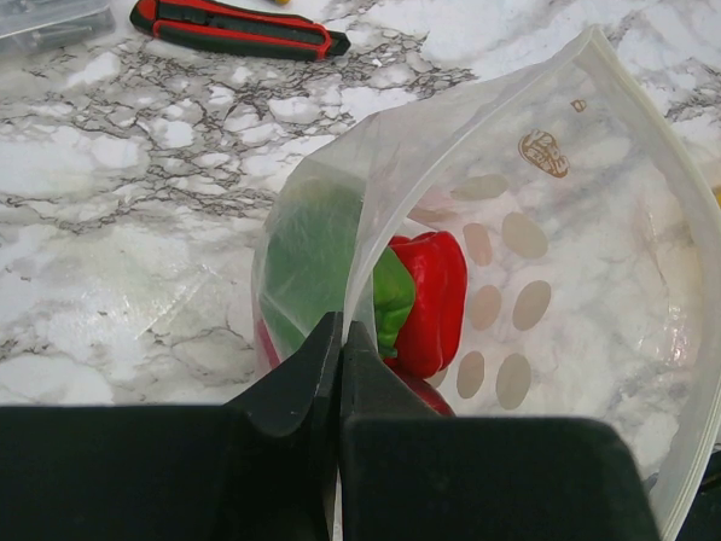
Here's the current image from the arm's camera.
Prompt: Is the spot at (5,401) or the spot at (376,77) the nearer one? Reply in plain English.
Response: Between the spot at (5,401) and the spot at (376,77), the one more in the foreground is the spot at (5,401).

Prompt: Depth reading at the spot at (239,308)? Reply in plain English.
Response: From the viewpoint of this photo, the spot at (239,308) is 34.6cm away.

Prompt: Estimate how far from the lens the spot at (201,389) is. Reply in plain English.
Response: From where the picture was taken, the spot at (201,389) is about 33.3cm away.

